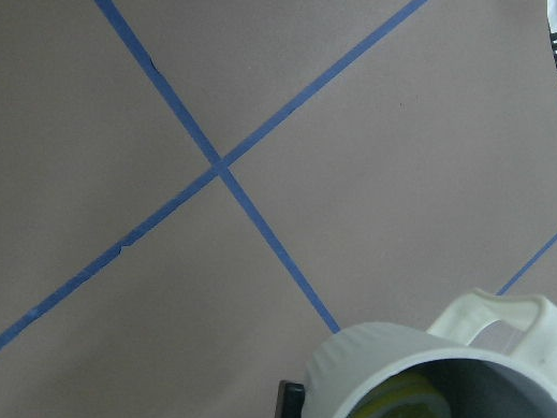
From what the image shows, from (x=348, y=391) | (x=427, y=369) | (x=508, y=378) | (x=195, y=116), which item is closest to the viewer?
(x=348, y=391)

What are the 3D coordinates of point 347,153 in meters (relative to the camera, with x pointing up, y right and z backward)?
(0.054, 0.066, -0.483)

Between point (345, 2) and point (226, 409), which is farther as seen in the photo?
point (226, 409)

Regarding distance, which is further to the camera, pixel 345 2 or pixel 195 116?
pixel 345 2

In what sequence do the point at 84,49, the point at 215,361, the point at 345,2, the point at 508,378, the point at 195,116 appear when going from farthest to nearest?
the point at 215,361 > the point at 345,2 > the point at 195,116 > the point at 84,49 > the point at 508,378

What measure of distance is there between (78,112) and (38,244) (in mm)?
103

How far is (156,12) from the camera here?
1.201ft

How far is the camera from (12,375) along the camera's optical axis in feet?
1.283

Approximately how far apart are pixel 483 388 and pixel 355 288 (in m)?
0.315

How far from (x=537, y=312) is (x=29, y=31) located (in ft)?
1.129

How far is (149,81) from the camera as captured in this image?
378 millimetres

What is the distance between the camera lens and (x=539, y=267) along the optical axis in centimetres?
69.1

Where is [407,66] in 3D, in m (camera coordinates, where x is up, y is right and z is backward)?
(0.139, 0.126, -0.487)

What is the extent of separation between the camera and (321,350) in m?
0.239

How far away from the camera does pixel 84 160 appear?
0.371 meters

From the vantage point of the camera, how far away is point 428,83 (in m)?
0.505

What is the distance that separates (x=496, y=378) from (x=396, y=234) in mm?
333

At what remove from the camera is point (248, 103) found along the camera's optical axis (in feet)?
1.379

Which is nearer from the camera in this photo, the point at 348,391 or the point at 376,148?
the point at 348,391

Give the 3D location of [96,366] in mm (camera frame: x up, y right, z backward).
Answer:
(-133, -154, -422)

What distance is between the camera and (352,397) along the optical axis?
7.29 inches

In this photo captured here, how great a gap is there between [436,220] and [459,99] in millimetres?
136

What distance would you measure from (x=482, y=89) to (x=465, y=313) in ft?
1.222
